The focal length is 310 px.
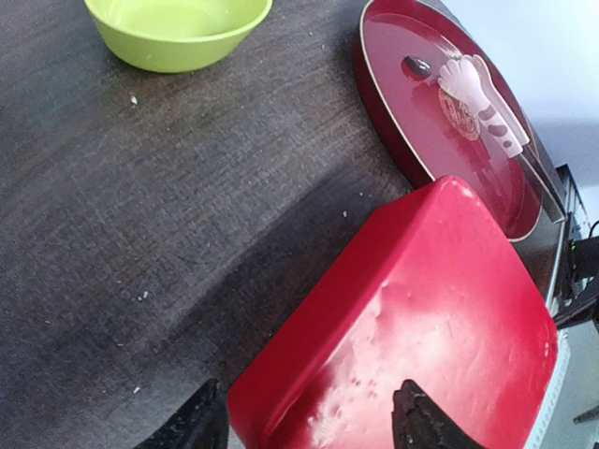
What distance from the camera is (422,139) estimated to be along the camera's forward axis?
0.843 ft

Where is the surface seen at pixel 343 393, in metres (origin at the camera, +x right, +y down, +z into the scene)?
(0.014, 0.060, 0.108)

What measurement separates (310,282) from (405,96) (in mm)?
195

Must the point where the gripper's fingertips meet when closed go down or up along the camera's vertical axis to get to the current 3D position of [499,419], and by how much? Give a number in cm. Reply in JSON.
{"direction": "down", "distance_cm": 5.6}

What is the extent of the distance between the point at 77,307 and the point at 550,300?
0.48 meters

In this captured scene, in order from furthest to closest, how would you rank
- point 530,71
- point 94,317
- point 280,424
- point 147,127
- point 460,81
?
point 530,71, point 460,81, point 147,127, point 94,317, point 280,424

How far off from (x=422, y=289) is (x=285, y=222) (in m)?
0.09

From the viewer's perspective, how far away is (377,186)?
223 mm

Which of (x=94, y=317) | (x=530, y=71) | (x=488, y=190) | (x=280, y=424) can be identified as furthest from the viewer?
(x=530, y=71)

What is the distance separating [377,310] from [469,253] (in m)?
0.07

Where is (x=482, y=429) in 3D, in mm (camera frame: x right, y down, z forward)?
(96, 108, 132)

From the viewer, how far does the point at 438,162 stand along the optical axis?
260mm

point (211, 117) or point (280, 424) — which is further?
point (211, 117)

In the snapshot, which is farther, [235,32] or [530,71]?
[530,71]

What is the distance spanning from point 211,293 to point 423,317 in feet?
0.34

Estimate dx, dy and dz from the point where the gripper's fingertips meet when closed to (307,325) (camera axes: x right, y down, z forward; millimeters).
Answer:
(-1, -11, 49)

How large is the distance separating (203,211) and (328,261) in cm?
8.0

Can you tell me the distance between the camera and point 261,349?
16.1 centimetres

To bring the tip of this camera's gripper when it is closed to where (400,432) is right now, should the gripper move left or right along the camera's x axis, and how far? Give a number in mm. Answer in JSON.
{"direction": "right", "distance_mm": 28}

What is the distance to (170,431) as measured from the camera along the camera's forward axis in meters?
0.06

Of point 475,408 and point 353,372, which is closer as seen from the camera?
point 353,372

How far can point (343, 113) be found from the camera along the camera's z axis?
22.5 centimetres

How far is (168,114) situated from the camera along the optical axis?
0.17 m

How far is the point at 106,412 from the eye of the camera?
116mm

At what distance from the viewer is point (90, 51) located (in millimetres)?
147

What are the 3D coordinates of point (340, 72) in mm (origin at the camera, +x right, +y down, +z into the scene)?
(27, -132, 235)

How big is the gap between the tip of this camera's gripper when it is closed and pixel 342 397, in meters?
0.02
